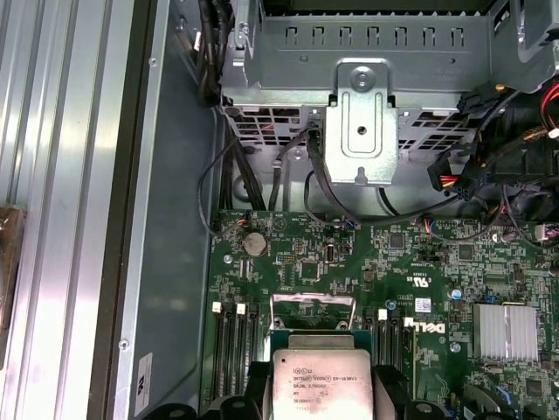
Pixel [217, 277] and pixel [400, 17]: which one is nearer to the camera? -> pixel [400, 17]
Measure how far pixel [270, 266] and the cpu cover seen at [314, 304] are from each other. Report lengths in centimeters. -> around 5.0cm
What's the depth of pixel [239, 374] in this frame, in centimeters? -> around 29.3cm
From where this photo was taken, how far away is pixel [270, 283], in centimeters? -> around 30.1cm
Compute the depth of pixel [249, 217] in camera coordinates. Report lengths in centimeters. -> around 30.6cm
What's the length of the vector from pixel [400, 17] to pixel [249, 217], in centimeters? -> around 18.8cm
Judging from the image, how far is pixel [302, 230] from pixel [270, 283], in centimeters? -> around 5.4cm
